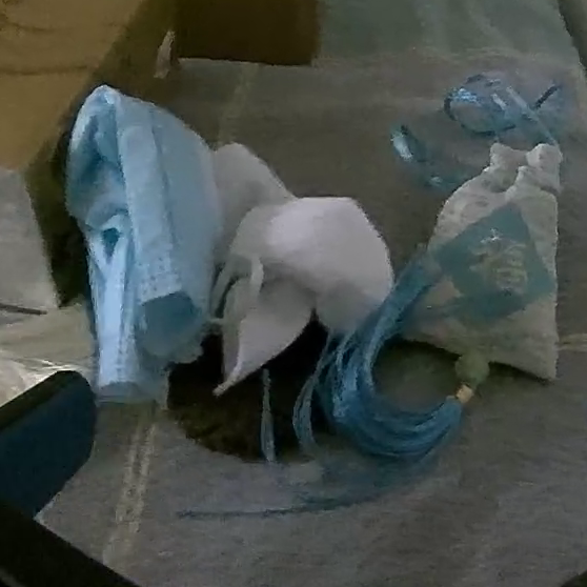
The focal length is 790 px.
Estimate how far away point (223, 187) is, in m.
0.214
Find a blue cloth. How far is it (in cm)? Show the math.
Location: (140, 177)
Endpoints: (127, 96), (167, 371)
Span in pixels = √((167 − 127)² + (371 − 96)²) = 278 px
True span ≈ 7.3 cm
Distance = focal length × true span ÷ span in pixels = 790 × 7.3 ÷ 278 = 20.7 cm
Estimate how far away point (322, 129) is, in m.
0.296
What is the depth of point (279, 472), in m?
0.192
